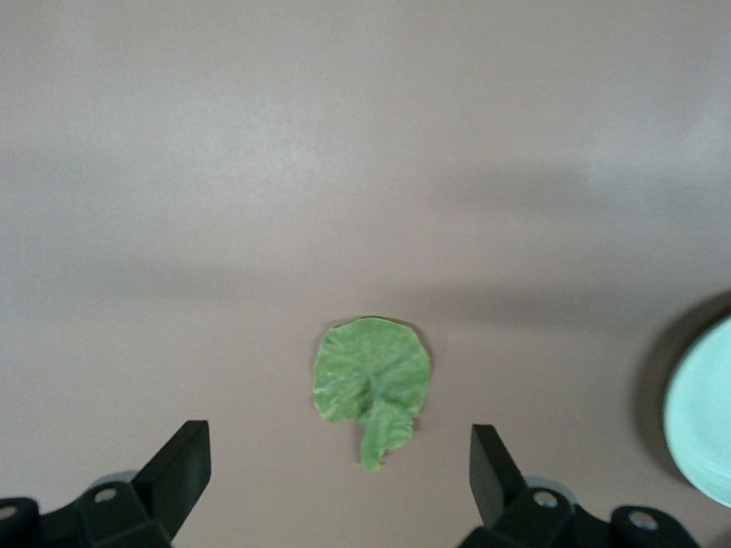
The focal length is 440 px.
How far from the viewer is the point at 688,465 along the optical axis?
372 mm

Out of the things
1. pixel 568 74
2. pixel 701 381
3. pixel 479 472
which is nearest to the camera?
pixel 479 472

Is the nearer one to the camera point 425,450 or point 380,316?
point 380,316

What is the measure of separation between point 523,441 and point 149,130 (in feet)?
1.41

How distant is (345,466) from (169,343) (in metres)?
0.20

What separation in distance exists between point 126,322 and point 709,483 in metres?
0.54

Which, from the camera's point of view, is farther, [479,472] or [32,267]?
[32,267]

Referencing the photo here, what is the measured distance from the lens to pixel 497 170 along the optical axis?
0.35m

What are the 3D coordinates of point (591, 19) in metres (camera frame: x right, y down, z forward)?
(0.164, -0.191, 0.323)

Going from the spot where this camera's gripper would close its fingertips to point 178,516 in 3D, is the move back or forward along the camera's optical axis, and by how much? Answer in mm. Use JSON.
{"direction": "back", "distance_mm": 36}

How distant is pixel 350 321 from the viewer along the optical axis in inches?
15.49

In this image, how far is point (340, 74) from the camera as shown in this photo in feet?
1.14

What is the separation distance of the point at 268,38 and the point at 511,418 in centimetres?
38.2

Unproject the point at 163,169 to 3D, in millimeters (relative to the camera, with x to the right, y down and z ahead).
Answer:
(-176, -94, 378)

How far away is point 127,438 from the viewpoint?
44.3 centimetres

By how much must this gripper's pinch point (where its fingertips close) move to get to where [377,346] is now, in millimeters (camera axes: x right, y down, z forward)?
(18, -3, 227)

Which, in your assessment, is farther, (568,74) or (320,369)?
(320,369)

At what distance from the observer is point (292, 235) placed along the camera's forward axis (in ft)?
1.25

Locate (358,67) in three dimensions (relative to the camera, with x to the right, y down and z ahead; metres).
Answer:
(-0.009, -0.166, 0.345)

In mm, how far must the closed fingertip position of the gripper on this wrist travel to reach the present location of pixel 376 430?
255

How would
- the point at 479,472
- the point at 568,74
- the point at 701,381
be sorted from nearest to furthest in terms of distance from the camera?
the point at 479,472
the point at 568,74
the point at 701,381

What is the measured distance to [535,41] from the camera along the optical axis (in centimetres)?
33.0

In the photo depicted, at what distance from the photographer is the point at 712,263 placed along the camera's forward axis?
353mm

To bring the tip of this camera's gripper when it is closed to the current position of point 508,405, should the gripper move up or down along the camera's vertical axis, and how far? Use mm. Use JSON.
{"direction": "down", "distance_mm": 52}

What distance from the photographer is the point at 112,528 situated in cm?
9.5

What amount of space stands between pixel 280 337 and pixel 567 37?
33.5 centimetres

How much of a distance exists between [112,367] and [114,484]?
0.37 m
